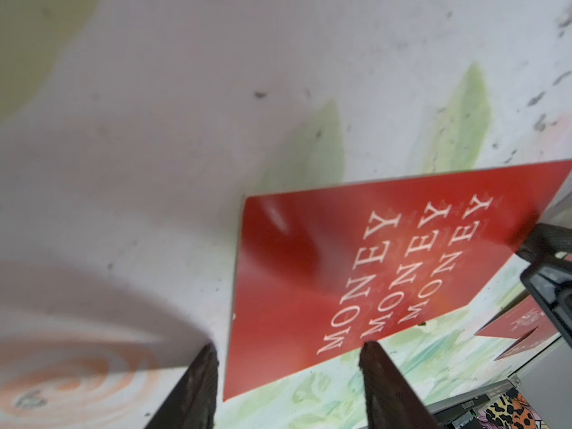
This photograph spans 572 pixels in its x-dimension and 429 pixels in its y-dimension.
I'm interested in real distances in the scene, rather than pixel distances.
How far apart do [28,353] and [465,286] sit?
0.557ft

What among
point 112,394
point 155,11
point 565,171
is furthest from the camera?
point 565,171

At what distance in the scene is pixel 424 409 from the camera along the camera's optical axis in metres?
0.07

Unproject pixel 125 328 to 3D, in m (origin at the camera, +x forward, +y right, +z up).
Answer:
(0.076, -0.038, -0.025)

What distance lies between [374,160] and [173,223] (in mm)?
48

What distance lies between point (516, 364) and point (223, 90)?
58.2 cm

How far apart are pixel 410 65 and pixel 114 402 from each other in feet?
0.37

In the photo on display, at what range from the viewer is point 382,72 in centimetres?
5.9

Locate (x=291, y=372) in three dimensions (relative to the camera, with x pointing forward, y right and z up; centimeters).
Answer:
(13.4, 0.3, -6.2)

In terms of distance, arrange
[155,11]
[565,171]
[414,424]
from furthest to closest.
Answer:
[565,171]
[414,424]
[155,11]

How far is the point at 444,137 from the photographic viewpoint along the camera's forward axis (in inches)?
3.09

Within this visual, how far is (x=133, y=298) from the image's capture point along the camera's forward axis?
7.1 centimetres

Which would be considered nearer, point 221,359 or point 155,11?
point 155,11

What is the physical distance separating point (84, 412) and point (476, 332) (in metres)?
0.24

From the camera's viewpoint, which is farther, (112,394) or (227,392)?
(227,392)

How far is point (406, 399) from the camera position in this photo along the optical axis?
73 mm

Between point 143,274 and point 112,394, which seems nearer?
point 143,274

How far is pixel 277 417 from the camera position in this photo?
163mm

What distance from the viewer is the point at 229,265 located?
77 mm

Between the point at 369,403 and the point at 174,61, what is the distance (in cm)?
9.5

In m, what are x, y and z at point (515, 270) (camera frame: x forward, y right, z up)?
(0.175, 0.133, -0.030)

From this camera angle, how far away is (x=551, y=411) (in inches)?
18.41

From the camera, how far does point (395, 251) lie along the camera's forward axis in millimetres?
104
